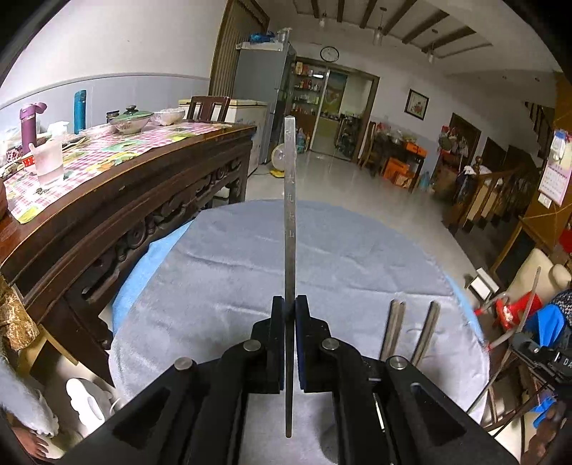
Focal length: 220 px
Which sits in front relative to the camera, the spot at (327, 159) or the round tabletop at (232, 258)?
round tabletop at (232, 258)

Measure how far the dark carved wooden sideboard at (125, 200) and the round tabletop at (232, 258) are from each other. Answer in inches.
10.1

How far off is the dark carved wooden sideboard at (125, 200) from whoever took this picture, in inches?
12.3

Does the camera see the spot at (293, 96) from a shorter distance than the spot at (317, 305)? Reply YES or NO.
NO.

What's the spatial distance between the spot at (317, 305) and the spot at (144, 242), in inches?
15.4

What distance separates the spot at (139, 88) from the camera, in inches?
38.4

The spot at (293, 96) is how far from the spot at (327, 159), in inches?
58.9

